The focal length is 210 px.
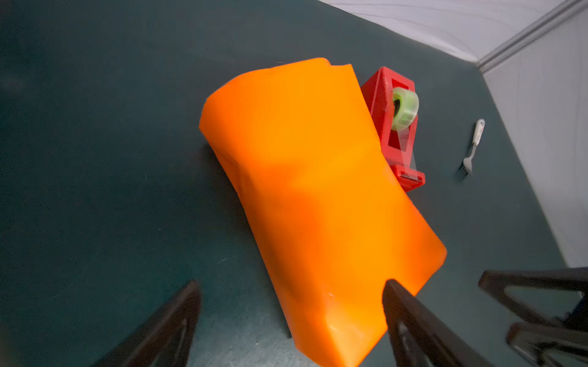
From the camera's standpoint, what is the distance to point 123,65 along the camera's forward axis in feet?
0.69

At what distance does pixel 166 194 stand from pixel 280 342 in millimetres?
165

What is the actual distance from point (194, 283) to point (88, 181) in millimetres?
153

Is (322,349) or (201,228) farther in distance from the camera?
(201,228)

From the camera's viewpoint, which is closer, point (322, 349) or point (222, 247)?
point (322, 349)

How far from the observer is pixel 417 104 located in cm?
24.2

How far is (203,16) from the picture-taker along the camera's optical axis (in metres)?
0.27

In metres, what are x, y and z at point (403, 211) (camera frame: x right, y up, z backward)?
(0.102, -0.029, -0.187)

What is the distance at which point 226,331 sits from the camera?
0.18 m

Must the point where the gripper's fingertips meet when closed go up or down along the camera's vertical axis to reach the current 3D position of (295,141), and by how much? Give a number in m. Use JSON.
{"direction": "up", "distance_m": 0.078}

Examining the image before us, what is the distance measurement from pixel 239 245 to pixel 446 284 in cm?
29.1

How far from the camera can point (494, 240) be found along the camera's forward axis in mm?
357

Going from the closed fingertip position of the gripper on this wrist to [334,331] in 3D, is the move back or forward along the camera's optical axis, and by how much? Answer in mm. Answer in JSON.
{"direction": "forward", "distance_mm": 47}

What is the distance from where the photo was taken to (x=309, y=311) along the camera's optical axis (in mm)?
144

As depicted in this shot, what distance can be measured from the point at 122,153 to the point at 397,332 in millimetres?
236

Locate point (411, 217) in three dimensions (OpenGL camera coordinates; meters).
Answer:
(0.110, -0.034, -0.189)

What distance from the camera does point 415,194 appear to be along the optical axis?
0.32 metres

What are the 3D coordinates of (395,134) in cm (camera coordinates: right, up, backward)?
(12.8, 5.0, -25.1)

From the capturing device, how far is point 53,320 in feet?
0.47

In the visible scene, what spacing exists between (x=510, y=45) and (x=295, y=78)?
2.262 ft

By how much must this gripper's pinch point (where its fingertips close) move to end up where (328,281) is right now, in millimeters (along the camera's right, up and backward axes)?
(28, -18, -53)

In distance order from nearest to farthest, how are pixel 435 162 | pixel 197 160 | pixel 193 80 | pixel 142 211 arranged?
1. pixel 142 211
2. pixel 197 160
3. pixel 193 80
4. pixel 435 162

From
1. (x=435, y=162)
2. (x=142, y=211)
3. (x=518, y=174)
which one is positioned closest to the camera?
(x=142, y=211)

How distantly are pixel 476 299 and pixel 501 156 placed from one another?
0.33 meters

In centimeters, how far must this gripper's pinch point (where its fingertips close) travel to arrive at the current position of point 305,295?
5.9

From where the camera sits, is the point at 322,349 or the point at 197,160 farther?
the point at 197,160

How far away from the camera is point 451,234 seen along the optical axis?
1.049 feet
